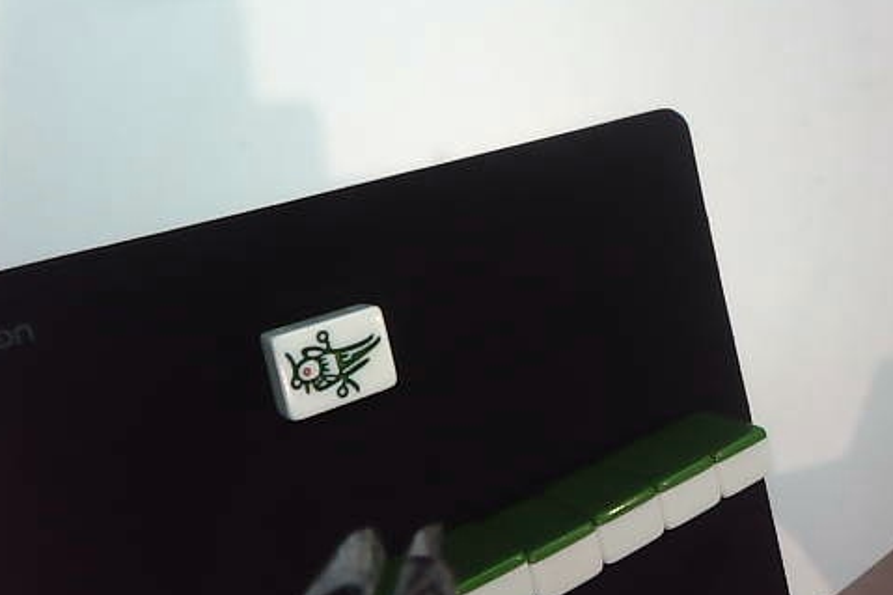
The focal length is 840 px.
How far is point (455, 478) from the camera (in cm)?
36.4
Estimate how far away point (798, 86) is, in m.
0.472
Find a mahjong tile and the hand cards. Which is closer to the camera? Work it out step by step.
Mahjong tile: at (329, 360), depth ≈ 31.5 cm
Hand cards: at (604, 513), depth ≈ 34.7 cm
Comparison: 31.5 < 34.7
Closer: mahjong tile
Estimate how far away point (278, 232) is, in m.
0.331
